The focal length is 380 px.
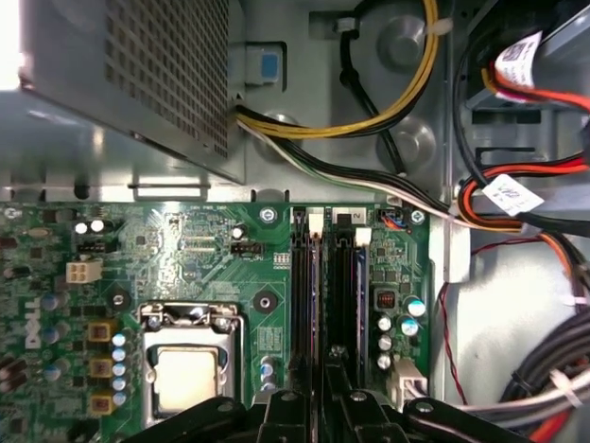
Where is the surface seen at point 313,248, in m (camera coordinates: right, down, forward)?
(0.008, 0.012, 0.167)

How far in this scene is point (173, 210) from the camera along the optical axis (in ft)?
0.617

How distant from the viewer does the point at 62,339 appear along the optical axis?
19.0 centimetres

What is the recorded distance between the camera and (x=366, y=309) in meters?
0.169

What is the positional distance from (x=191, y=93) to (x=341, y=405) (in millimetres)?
100

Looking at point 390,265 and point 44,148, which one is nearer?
point 44,148

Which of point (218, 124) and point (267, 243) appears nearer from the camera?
point (218, 124)

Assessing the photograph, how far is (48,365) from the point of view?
0.188m

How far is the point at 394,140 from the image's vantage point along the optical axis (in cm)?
19.3

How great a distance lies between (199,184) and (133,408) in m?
0.119

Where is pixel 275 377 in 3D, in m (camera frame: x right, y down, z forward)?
(-0.009, 0.076, 0.182)

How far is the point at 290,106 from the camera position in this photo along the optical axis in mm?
195

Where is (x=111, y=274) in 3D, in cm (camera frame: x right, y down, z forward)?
(-9.4, 2.7, 18.9)

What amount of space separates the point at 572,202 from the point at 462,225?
0.221 ft

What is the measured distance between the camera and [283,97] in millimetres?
195

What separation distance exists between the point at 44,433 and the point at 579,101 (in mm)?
271

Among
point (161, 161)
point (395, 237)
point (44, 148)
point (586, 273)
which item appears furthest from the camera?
point (395, 237)

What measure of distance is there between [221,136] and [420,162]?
10.3 cm

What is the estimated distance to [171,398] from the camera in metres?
0.182

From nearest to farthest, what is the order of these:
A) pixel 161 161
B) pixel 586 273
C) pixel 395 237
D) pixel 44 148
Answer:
pixel 44 148 < pixel 161 161 < pixel 586 273 < pixel 395 237

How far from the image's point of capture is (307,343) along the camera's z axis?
168 millimetres

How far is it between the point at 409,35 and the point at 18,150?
0.179 metres

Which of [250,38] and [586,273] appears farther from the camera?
[250,38]
